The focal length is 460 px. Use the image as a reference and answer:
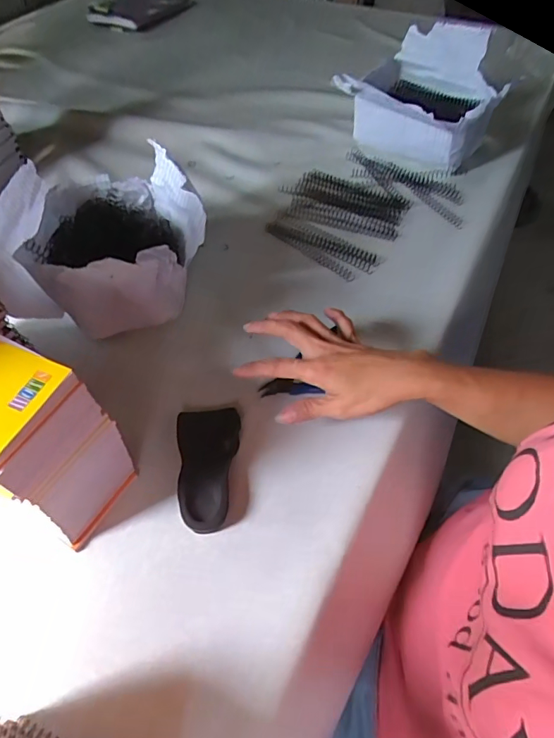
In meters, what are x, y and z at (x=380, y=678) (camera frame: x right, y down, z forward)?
(0.095, 0.286, 0.422)

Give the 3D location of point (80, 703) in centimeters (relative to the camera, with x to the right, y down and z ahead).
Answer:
(-14.2, 24.1, 32.9)

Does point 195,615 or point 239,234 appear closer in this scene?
point 195,615

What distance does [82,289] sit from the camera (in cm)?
46.4

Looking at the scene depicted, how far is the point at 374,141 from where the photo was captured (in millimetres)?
686

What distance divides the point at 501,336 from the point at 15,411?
1.52 meters

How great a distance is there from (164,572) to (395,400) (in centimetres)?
24.1

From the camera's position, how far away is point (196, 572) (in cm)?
38.0

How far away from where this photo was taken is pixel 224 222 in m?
0.64

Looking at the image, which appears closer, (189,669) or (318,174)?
(189,669)

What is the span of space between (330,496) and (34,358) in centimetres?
26.5

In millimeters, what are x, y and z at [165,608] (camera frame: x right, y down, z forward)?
(-89, 192, 366)

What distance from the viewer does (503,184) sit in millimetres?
679

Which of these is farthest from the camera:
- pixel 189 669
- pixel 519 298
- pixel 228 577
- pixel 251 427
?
pixel 519 298

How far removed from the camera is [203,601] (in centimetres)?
36.7

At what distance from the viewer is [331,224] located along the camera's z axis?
634 millimetres

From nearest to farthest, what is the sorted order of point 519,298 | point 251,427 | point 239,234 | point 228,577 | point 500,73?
point 228,577 → point 251,427 → point 239,234 → point 500,73 → point 519,298

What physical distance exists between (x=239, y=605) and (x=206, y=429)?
158 millimetres

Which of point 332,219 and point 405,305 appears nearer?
point 405,305

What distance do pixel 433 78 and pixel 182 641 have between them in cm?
82.1

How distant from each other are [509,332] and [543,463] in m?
1.35

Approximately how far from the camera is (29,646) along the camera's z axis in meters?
0.36

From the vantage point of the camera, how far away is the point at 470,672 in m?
0.28
